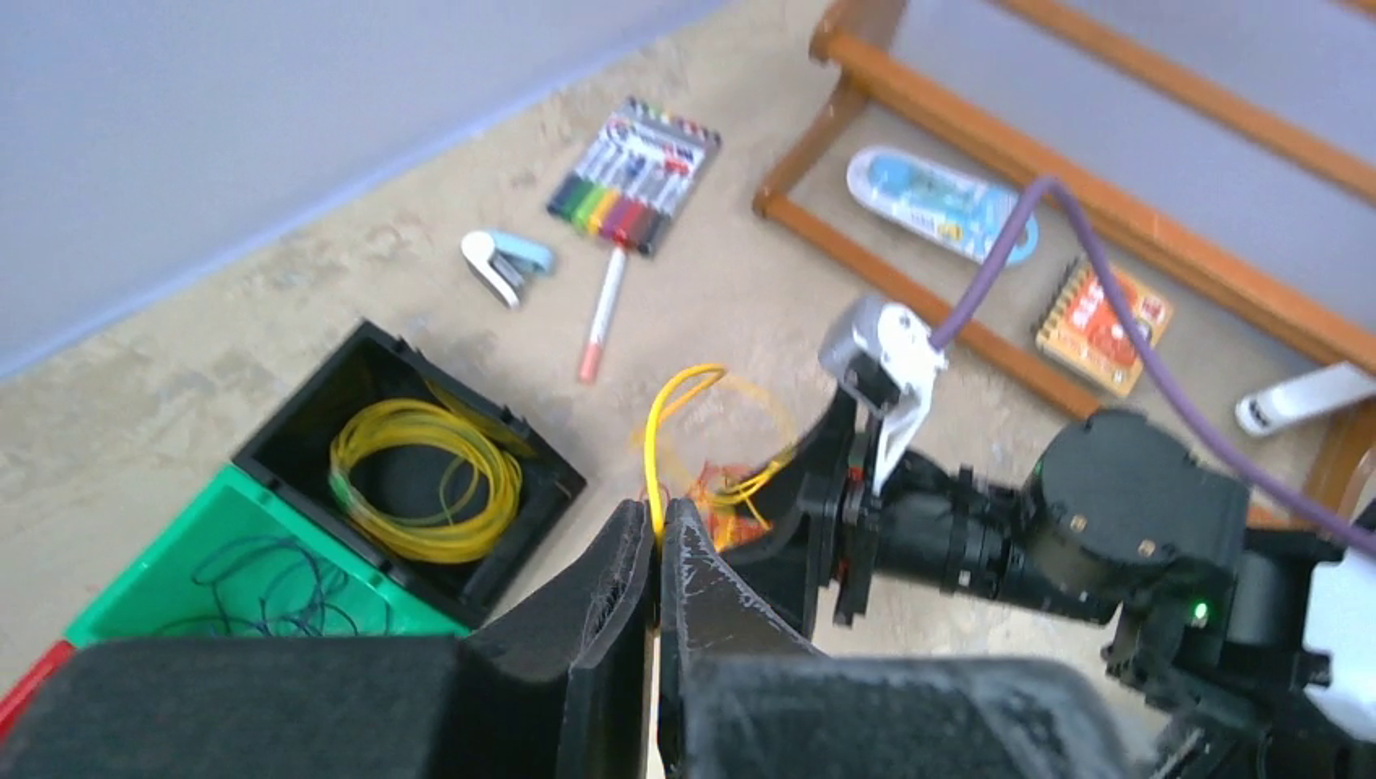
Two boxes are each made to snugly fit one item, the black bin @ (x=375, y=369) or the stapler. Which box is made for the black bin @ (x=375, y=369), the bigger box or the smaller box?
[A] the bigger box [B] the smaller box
[A]

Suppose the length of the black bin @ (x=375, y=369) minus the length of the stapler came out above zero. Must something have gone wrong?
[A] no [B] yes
[A]

